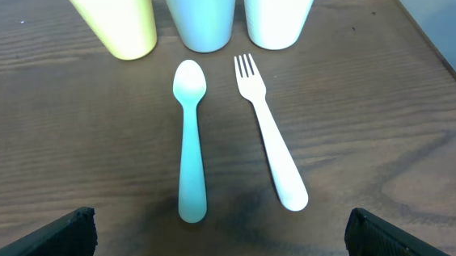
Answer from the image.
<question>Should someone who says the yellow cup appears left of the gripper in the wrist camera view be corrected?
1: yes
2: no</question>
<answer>2</answer>
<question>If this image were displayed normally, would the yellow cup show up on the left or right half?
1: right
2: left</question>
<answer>2</answer>
